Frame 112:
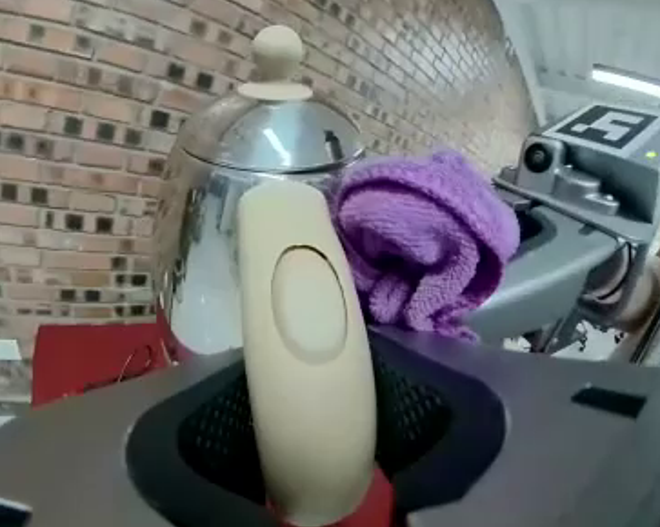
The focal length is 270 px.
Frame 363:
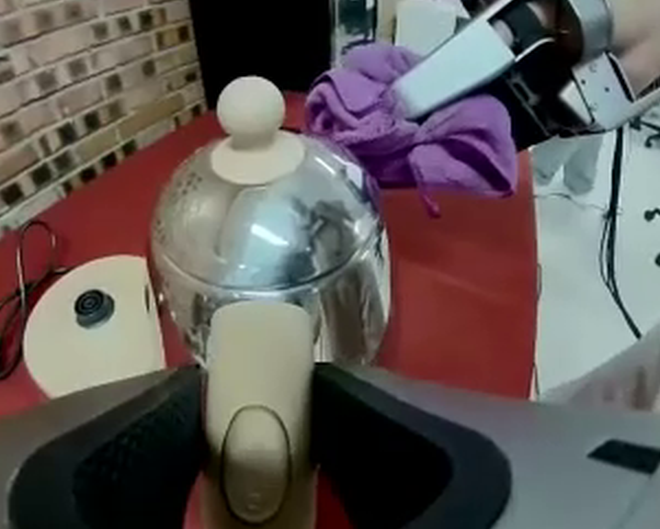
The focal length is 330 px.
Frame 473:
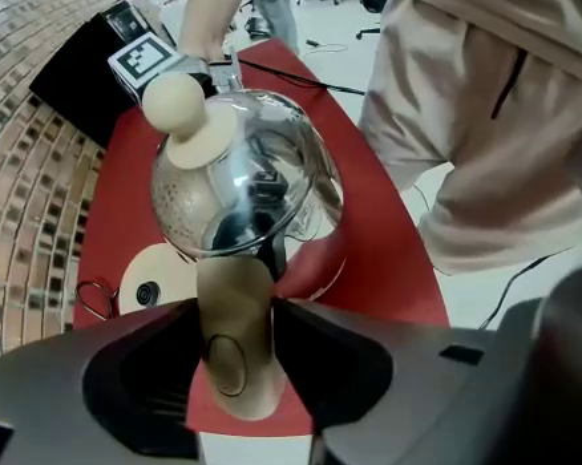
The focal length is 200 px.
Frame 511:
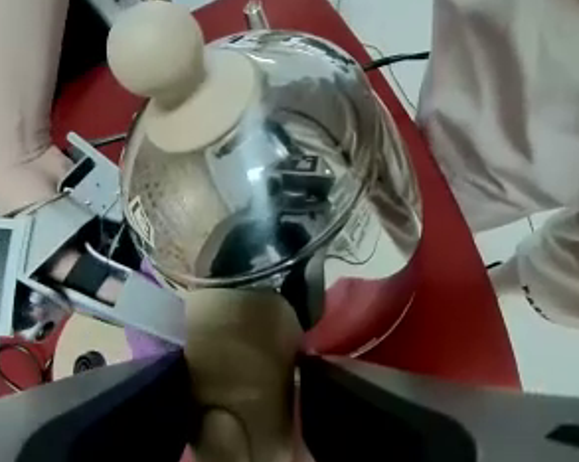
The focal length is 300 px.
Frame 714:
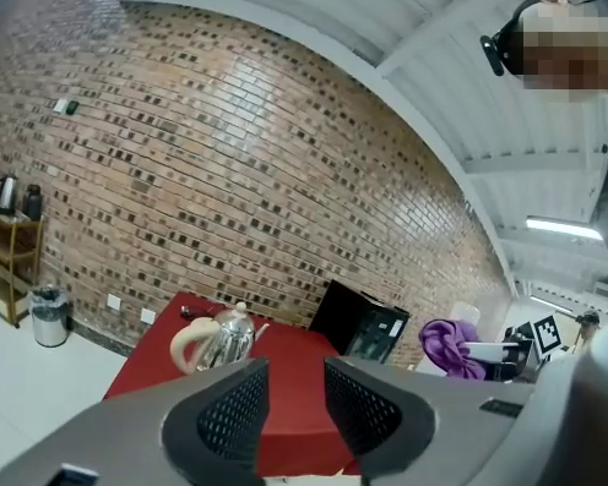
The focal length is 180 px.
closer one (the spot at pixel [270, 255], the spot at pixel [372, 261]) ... The spot at pixel [270, 255]
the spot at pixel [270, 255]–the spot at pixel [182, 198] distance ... 594 mm
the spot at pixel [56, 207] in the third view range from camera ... 356 mm
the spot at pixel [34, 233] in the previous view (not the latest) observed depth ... 122 mm
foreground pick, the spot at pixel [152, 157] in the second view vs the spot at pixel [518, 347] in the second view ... The spot at pixel [518, 347] in the second view
